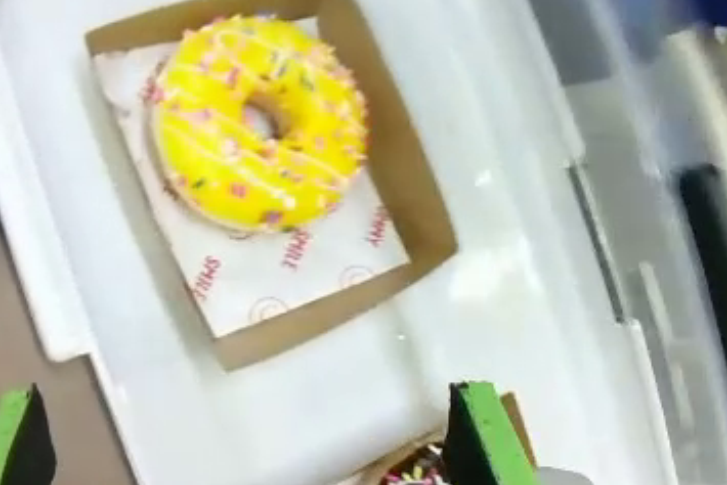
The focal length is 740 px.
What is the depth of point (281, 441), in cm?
30.8
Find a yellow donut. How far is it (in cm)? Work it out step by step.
Pixel: (246, 179)
Edge pixels: (152, 123), (365, 123)
Apparent span = 365 - 152 = 213 px
True span ~ 9.0 cm
Depth = focal length * true span / apparent span = 740 * 9.0 / 213 = 31.3 cm
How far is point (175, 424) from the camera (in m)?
0.289
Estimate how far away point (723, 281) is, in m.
0.170
